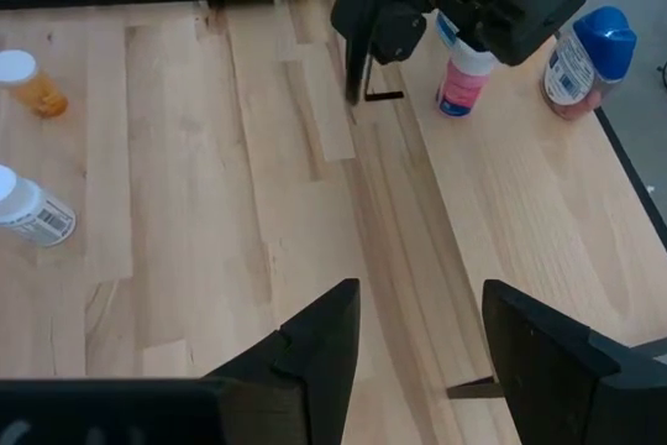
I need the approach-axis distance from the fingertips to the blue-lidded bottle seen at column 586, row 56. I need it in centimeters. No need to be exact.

29

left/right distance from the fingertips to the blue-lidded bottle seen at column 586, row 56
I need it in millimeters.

right by 164

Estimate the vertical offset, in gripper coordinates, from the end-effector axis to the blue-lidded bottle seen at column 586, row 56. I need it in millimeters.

up by 73

